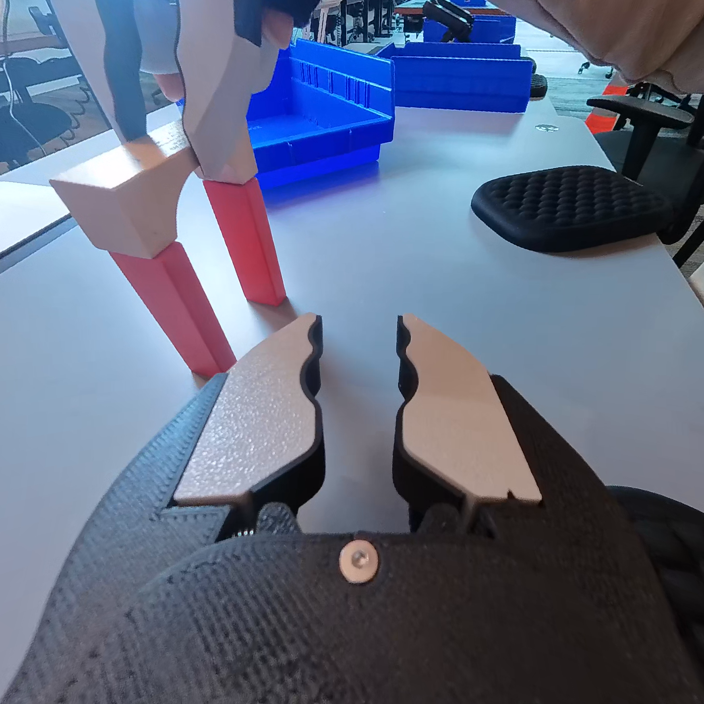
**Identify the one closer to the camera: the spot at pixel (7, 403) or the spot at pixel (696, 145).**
spot at pixel (7, 403)

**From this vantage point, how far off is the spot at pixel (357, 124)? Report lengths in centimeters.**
36.5

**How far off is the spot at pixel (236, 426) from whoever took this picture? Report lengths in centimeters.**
7.9

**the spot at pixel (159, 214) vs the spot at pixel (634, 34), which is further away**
spot at pixel (634, 34)

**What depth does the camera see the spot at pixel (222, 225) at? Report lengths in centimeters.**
20.5

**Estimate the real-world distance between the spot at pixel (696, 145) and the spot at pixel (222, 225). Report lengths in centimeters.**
150.1

